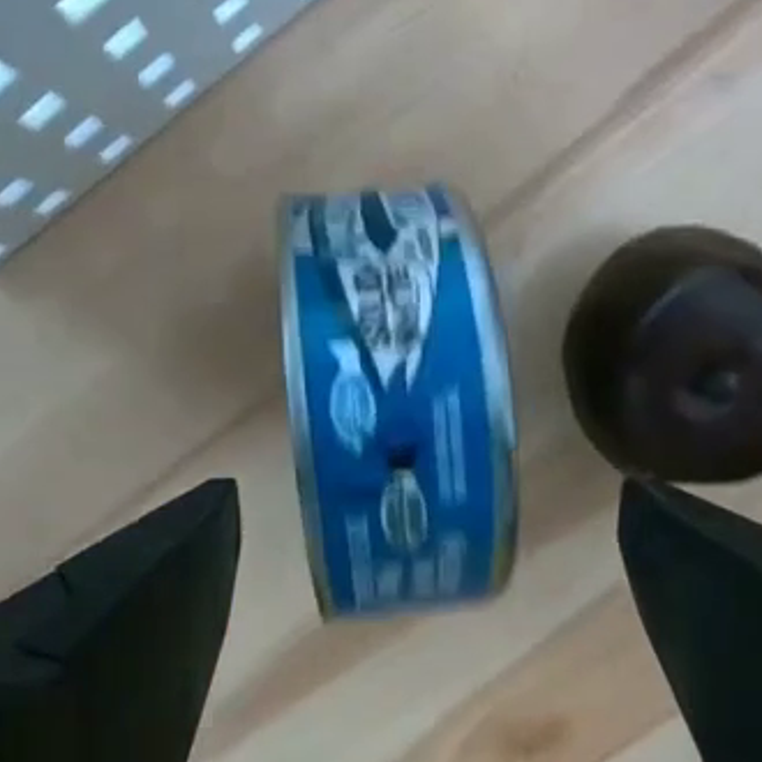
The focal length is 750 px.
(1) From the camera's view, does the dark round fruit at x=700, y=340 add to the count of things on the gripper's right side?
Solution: yes
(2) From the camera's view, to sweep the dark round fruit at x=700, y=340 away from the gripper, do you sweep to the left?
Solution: no
